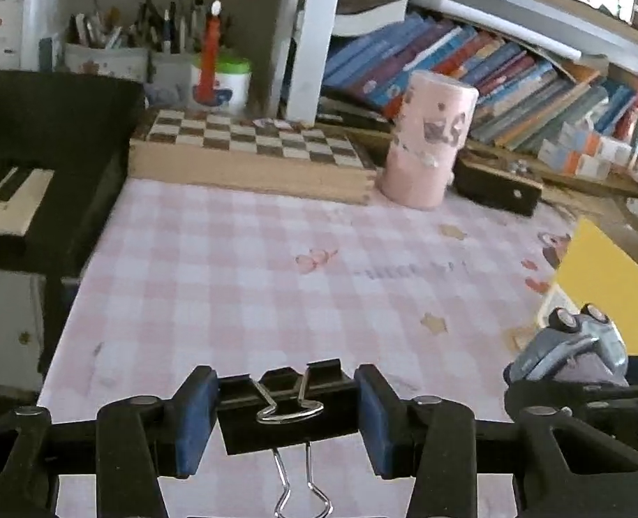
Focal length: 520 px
(1) Are the camera and the pink checked tablecloth seen at (x=260, y=273) separated by more than 40 inches?
Solution: no
(2) What's the range from the camera to the spot at pixel (x=102, y=214)?
Solution: 19.2 inches
(3) Depth estimate for the spot at pixel (x=306, y=268), please.
Solution: 18.8 inches
(4) Which of the spot at pixel (x=31, y=381) or the black binder clip seen at (x=288, y=416) is the shorter distance from the camera?
Solution: the black binder clip seen at (x=288, y=416)
